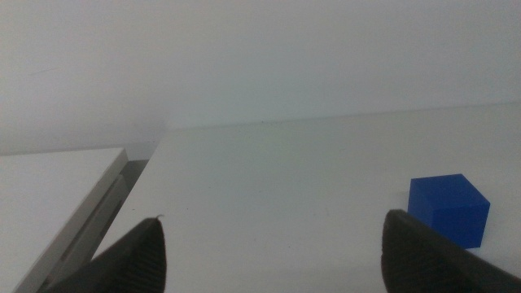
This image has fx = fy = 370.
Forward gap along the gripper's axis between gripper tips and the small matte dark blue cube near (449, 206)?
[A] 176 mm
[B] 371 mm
[A] 176 mm
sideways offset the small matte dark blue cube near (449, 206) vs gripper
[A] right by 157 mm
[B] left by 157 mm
[A] right by 157 mm
